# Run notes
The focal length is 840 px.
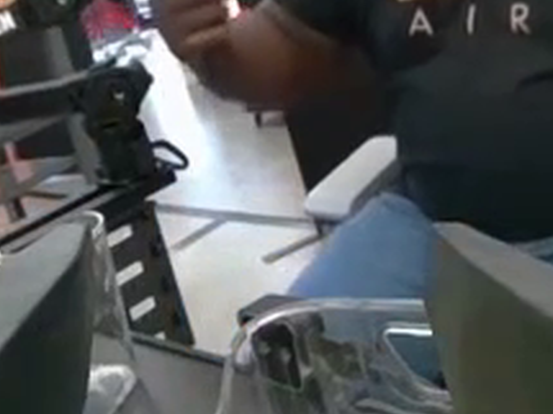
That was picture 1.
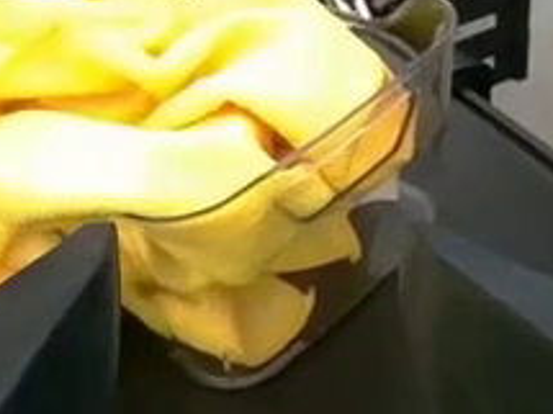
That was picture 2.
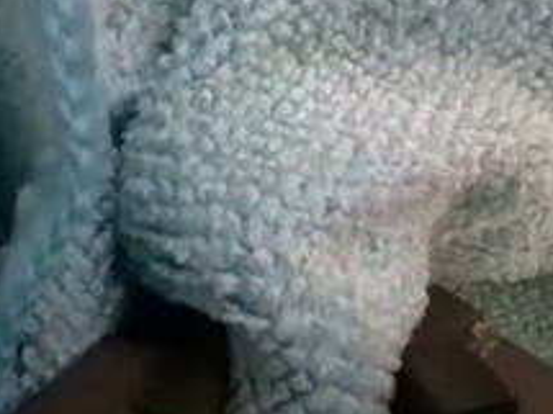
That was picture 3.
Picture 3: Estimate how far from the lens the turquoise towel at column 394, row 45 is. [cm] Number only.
9

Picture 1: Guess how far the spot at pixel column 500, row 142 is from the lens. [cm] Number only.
76

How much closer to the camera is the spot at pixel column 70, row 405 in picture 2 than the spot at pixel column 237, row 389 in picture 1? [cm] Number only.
41

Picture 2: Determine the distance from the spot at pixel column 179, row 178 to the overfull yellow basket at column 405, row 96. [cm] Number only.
10

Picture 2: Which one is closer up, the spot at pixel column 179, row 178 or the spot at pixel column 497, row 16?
spot at pixel column 179, row 178

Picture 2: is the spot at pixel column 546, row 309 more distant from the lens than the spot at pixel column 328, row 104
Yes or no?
No.

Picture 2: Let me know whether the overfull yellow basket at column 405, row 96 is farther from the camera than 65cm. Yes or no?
No.

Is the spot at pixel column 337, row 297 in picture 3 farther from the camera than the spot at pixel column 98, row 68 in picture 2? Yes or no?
No.

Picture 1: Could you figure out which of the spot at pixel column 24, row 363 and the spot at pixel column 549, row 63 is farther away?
spot at pixel column 549, row 63

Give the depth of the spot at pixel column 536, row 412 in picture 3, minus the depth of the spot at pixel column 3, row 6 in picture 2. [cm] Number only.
-26

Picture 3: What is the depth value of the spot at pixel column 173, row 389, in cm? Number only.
6

